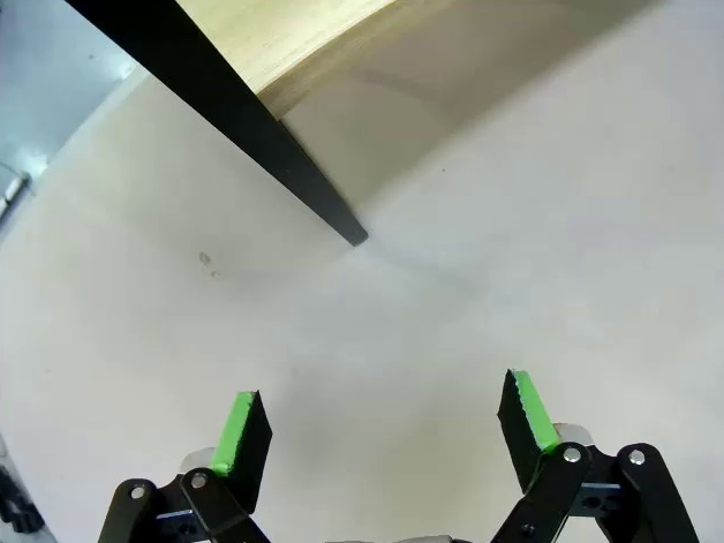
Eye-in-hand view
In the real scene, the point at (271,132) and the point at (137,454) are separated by 247 mm, point to point.
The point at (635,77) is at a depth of 214 mm.
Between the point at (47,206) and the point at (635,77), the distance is 450 mm.
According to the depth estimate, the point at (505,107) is 226 mm from the camera.
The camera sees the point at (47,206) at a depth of 272 mm.
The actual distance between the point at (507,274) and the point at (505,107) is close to 101 mm.
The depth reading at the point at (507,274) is 219 mm.
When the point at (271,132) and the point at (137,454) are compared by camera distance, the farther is the point at (137,454).
